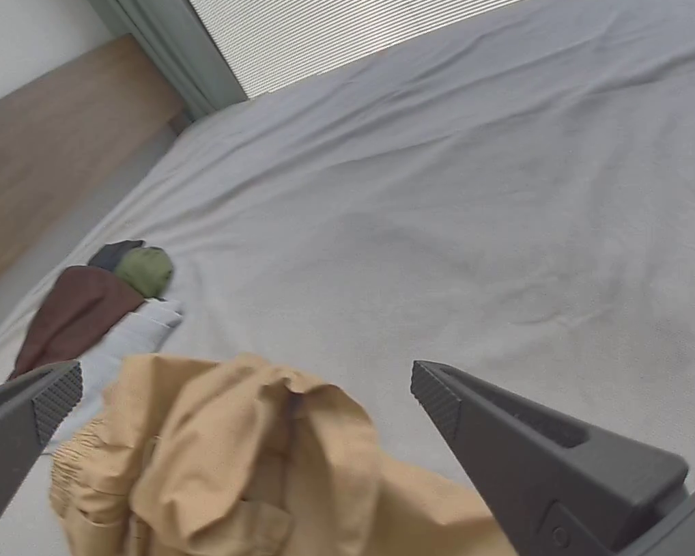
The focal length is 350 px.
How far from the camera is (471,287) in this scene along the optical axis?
323 millimetres

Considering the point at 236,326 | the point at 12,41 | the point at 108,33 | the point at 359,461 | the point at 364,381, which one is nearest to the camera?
the point at 359,461

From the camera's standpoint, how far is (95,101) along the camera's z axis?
86.4 centimetres

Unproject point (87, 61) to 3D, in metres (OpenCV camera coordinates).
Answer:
(-0.863, -0.713, 0.825)

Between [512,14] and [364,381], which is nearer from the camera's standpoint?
[364,381]

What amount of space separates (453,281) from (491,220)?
0.08 m

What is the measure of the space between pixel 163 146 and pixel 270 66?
1.752 feet

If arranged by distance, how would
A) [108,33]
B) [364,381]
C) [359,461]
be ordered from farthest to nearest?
[108,33] → [364,381] → [359,461]

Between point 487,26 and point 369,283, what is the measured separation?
775mm

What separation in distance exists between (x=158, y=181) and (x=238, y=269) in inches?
24.80

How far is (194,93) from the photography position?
3.839 feet

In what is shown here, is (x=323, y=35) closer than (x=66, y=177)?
No

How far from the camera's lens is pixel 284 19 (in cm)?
102.5

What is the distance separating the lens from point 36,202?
70.9cm

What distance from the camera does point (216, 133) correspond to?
39.72 inches

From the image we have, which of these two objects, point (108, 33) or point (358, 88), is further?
point (108, 33)

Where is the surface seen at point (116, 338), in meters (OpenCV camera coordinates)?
(-0.298, 0.096, 0.413)

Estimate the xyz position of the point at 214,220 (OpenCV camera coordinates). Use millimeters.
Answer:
(-233, -96, 590)

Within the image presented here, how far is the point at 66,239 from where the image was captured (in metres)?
0.82

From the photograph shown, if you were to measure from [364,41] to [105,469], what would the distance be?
130.2 cm

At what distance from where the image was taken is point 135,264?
50.3cm

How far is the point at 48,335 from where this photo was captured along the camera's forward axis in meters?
0.44

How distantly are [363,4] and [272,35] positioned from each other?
354 mm
